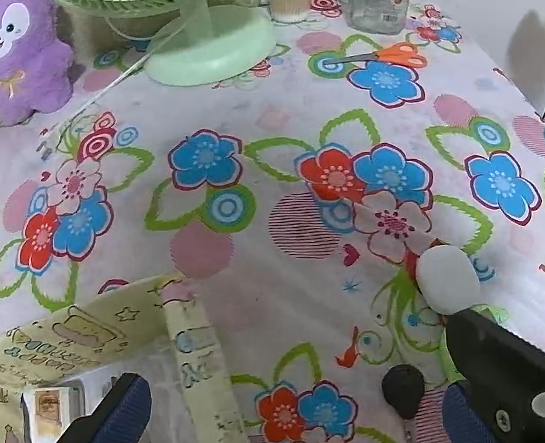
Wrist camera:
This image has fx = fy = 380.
Is the camera more than 600 mm away from the point at (129, 225)? Reply YES or NO.
=> NO
Is the camera more than 500 mm away from the white rounded case at pixel (448, 274)? Reply YES or NO.
=> NO
Is the camera more than 300 mm away from the point at (461, 4)? Reply YES or NO.
=> YES
Is the camera more than 100 mm away from the black car key at pixel (405, 388)? Reply YES or NO.
=> YES
